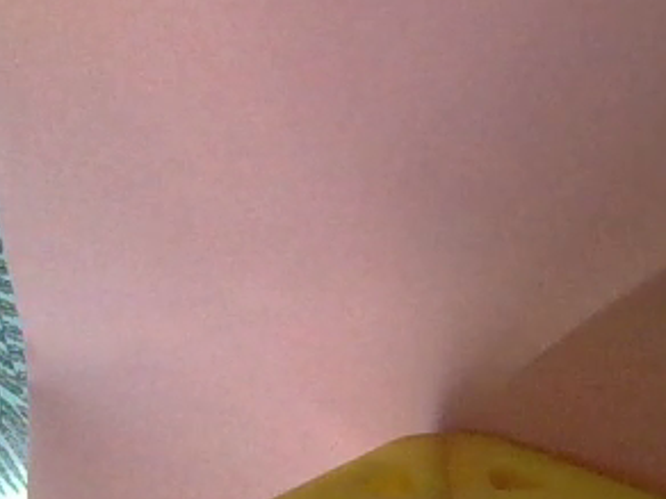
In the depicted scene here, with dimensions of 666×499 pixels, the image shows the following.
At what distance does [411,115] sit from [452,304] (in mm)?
19

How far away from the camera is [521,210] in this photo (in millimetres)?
75

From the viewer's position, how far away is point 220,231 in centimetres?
10.3

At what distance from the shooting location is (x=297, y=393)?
10.6 centimetres

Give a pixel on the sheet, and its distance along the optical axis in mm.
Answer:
(347, 51), 80 mm

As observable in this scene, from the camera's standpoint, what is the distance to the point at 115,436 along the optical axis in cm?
13.8

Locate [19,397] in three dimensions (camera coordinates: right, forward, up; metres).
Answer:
(-0.051, 0.156, -0.024)

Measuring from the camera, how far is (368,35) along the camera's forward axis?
0.08 m

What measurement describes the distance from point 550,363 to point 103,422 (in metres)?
0.08

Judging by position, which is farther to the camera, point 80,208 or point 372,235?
point 80,208

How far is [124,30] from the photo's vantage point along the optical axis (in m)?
0.10

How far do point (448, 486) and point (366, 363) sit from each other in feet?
0.06

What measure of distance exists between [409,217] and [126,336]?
0.180ft

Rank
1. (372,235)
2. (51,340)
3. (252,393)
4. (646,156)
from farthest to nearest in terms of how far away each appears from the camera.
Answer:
1. (51,340)
2. (252,393)
3. (372,235)
4. (646,156)

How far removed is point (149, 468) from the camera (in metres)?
0.14

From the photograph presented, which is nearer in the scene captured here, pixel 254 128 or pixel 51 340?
pixel 254 128

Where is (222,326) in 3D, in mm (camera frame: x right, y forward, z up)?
(-13, 110, -9)

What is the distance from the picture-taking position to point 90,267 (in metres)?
0.12
